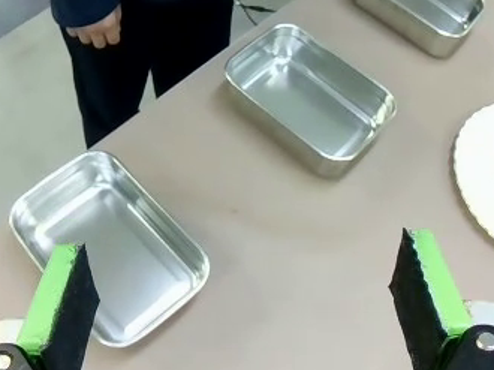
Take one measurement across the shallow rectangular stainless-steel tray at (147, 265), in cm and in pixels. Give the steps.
True span ~ 19.2 cm
Opposite edges: (52, 173), (168, 317)
Span in pixels = sqrt((168 - 52)**2 + (317 - 173)**2) = 185 px
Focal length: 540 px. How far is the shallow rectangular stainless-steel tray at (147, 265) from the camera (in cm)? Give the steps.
Distance = focal length * true span / span in pixels = 540 * 19.2 / 185 = 56.0 cm
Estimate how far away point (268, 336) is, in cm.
51.4
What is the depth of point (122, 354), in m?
0.500
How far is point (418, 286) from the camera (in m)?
0.119
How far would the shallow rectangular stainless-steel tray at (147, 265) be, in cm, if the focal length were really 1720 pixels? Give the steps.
Distance = focal length * true span / span in pixels = 1720 * 19.2 / 185 = 178.5 cm
